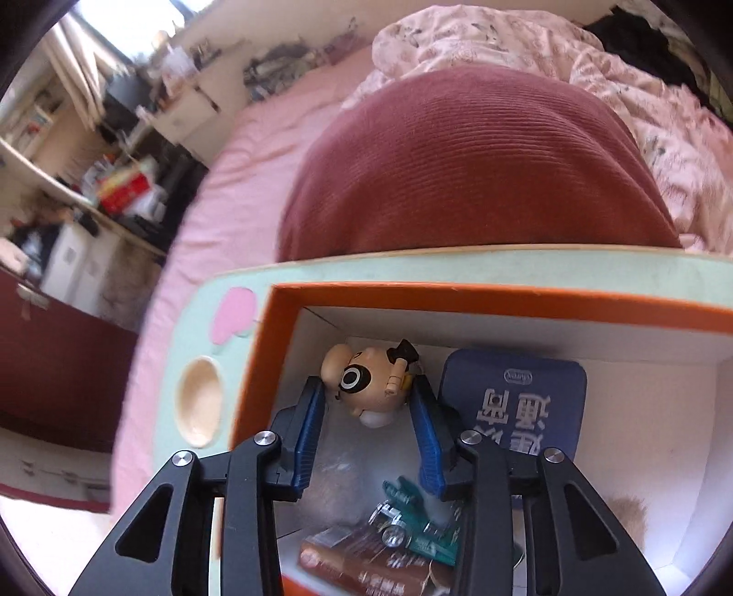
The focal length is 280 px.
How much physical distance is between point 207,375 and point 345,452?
5.73 inches

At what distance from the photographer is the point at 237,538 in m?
0.040

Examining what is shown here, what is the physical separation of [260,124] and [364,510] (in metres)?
1.059

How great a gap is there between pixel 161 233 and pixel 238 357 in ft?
4.684

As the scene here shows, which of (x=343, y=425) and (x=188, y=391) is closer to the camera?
(x=343, y=425)

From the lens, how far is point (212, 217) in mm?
675

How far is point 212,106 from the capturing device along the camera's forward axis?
2.498ft

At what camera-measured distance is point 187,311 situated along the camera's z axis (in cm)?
25.9

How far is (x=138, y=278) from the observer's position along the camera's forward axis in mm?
1317

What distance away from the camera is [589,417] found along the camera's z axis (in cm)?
9.6

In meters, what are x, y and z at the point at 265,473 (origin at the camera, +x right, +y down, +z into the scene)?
(-0.027, 0.044, 0.065)

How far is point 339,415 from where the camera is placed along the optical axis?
0.152 meters

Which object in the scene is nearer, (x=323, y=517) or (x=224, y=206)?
(x=323, y=517)

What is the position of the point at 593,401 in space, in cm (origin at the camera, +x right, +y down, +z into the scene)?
(10.9, 4.3, 9.8)

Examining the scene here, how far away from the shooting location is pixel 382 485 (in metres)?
0.126

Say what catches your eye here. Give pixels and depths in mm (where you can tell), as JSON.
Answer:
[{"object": "small cartoon-head figurine", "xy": [367, 382], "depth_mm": 104}, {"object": "brown packet", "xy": [367, 564]}]

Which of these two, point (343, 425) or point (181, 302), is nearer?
point (343, 425)
